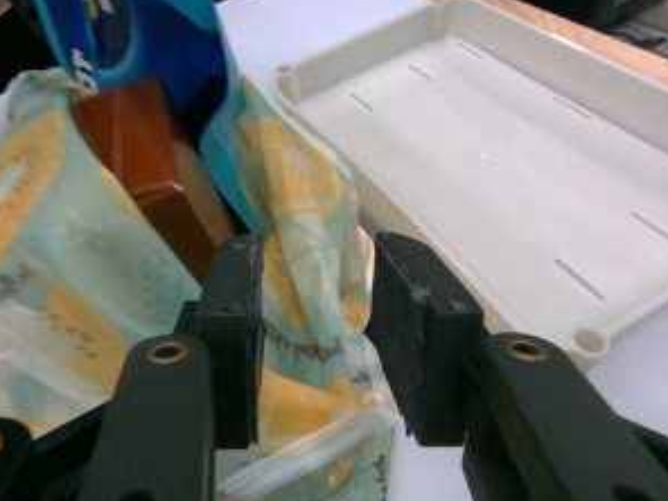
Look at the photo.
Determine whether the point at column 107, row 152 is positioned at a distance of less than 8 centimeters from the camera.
no
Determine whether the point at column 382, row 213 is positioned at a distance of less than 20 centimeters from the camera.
no
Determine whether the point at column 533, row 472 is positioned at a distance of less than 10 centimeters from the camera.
yes
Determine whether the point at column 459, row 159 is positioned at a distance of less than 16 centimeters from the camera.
no
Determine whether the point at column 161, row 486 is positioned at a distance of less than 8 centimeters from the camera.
yes
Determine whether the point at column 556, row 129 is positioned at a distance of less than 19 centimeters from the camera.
no
